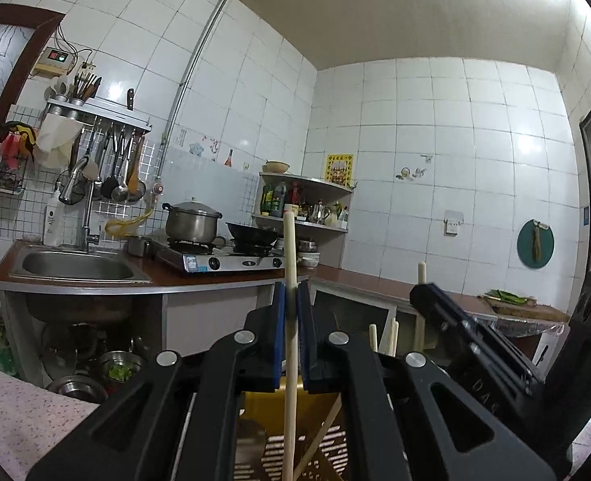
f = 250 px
<question>What distance is the steel two-burner stove at <226, 258> from the camera at? Use centimetres. Tell me briefly.</question>
<answer>Around 103 centimeters.</answer>
<question>What distance is the steel sink at <77, 268> from the camera at? Use centimetres. Tell me briefly.</question>
<answer>Around 62 centimeters.</answer>
<question>What distance is the yellow wall poster at <339, 169> from the camera at? Use centimetres. Tell me briefly.</question>
<answer>Around 203 centimeters.</answer>
<question>What distance is pixel <363, 253> from the camera at? Use centimetres. Tell me briefly.</question>
<answer>Around 188 centimeters.</answer>
<question>What distance is pixel <457, 265> from the camera at? Use centimetres. Tell me briefly.</question>
<answer>Around 147 centimeters.</answer>
<question>What distance is pixel <485, 299> from the camera at? Use centimetres. Tell me briefly.</question>
<answer>Around 125 centimeters.</answer>
